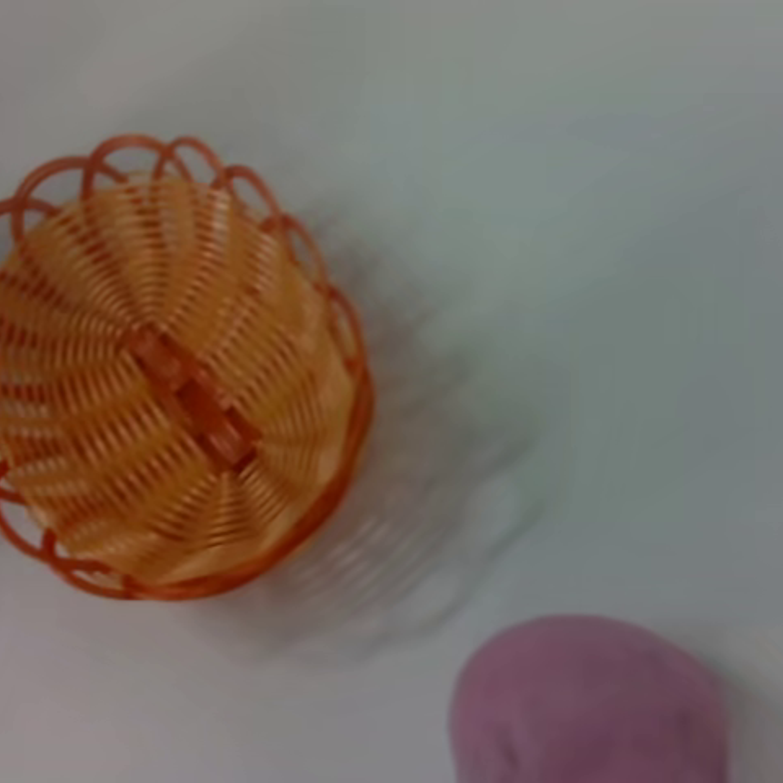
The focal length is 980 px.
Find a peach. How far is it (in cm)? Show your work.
Pixel: (591, 705)
Edges: (452, 698), (723, 698)
Span in the image = 723 − 452 = 271 px
Actual span ≈ 6.2 cm
Distance = focal length × actual span ÷ span in the image = 980 × 6.2 ÷ 271 = 22.4 cm
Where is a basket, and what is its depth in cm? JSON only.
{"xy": [141, 369], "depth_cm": 33.9}
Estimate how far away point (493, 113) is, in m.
0.360
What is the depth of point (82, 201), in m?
0.351
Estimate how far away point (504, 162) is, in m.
0.347
